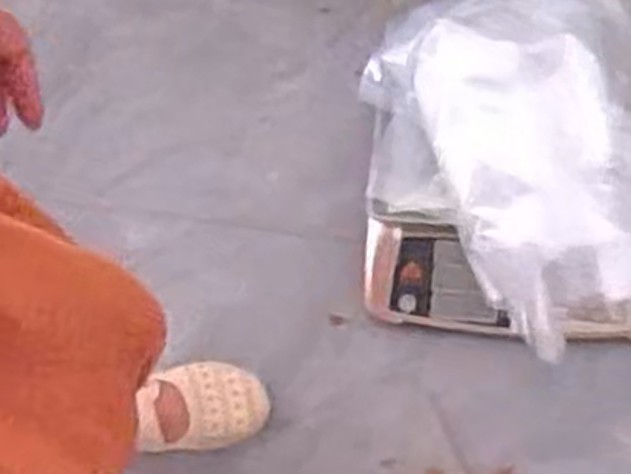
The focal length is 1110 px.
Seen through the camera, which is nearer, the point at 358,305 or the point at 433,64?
the point at 433,64

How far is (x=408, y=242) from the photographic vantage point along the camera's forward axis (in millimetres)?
1251

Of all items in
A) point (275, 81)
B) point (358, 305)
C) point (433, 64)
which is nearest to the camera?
point (433, 64)

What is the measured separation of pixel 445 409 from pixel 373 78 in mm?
373

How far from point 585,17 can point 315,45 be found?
382 millimetres

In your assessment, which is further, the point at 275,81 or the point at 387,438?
the point at 275,81

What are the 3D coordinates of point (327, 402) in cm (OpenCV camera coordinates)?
(1.7, 18.2, 127.2)

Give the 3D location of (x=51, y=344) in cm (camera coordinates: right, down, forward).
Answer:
(-15.3, 6.3, 71.9)

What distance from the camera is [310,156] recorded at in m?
1.350

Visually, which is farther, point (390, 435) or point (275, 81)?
point (275, 81)

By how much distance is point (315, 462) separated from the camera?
4.114ft

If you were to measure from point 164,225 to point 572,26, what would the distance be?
537 millimetres

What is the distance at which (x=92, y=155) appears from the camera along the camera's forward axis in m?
1.435

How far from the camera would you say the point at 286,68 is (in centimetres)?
141.6

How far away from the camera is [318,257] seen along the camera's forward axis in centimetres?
131.0

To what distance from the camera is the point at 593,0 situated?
1157 mm

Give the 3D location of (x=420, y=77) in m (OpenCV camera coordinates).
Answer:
(0.109, -0.167, 1.164)

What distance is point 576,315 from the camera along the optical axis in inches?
46.59

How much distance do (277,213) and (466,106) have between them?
0.305 m

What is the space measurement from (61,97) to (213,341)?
39.3 centimetres

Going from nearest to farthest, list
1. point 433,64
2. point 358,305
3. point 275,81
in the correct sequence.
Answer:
point 433,64, point 358,305, point 275,81

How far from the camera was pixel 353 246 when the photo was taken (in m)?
1.296

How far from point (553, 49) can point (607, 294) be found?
0.263m
